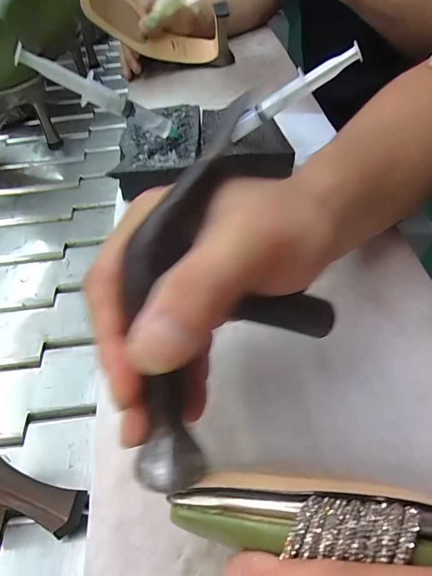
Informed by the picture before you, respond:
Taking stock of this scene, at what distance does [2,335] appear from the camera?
326mm

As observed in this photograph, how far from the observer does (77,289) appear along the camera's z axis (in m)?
0.364

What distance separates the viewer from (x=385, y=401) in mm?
220

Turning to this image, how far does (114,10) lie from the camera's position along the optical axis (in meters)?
0.521

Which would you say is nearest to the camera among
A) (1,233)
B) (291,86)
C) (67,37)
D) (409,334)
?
(409,334)

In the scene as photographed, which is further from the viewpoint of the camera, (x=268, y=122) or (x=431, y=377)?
(x=268, y=122)

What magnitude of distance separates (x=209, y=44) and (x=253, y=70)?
0.079 m

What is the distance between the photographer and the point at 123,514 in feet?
0.624

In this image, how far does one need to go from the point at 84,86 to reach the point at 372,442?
338 millimetres

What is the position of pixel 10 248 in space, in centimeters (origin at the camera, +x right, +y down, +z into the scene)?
(-22.8, -4.4, 40.3)

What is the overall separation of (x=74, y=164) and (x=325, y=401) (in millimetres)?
477

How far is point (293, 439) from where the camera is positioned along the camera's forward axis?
212 millimetres

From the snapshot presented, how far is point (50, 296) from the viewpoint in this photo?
35.8 cm

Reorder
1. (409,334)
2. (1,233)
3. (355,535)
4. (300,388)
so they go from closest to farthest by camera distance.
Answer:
1. (355,535)
2. (300,388)
3. (409,334)
4. (1,233)

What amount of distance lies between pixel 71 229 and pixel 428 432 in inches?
15.21

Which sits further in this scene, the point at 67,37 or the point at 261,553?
the point at 67,37

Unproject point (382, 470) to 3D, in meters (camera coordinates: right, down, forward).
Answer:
(0.091, 0.100, 0.199)

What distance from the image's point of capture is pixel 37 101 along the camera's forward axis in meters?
0.481

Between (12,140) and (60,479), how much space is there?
0.512m

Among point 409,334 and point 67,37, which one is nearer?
point 409,334

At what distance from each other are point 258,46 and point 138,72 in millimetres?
213

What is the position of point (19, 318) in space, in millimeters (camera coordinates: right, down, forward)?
(-184, 28, 340)

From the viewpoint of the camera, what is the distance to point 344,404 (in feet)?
0.725
